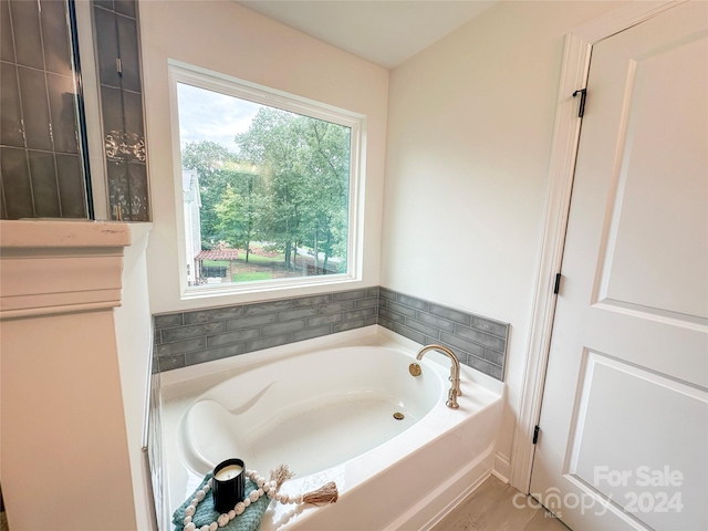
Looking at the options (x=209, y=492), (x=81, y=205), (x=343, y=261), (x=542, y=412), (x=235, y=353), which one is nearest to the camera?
(x=209, y=492)

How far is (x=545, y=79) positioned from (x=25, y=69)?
6.55 ft

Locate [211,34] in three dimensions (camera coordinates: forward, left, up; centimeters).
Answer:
(147, 73, 119)

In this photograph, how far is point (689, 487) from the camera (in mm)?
1030

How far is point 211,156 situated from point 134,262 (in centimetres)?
119

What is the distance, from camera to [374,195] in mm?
2203

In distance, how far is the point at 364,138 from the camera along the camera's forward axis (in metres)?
2.11

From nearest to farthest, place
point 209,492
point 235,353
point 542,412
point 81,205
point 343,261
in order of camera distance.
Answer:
point 209,492 < point 81,205 < point 542,412 < point 235,353 < point 343,261

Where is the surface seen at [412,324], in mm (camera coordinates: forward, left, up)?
(2070, -422, -430)

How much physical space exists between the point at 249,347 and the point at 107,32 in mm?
1684

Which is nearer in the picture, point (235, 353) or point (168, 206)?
point (168, 206)

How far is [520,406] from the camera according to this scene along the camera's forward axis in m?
1.49

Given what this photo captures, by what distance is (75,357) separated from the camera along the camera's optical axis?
382 millimetres

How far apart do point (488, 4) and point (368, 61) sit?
786 mm

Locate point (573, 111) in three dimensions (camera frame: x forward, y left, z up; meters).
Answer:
(1.22, -0.94, 0.66)

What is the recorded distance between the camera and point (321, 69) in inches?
71.6

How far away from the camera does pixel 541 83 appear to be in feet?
4.35

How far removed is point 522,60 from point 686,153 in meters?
0.80

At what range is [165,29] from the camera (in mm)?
1358

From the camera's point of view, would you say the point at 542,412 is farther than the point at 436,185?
No

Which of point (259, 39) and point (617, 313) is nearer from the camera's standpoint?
point (617, 313)

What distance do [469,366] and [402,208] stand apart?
1143mm

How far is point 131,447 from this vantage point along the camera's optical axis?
0.45 m
